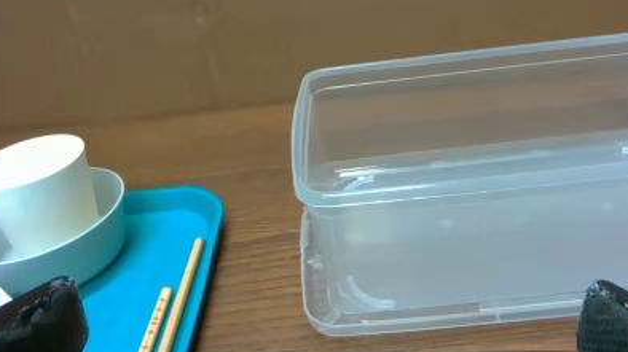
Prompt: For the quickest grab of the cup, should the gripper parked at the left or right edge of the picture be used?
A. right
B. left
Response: B

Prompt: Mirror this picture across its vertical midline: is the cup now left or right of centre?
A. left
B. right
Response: B

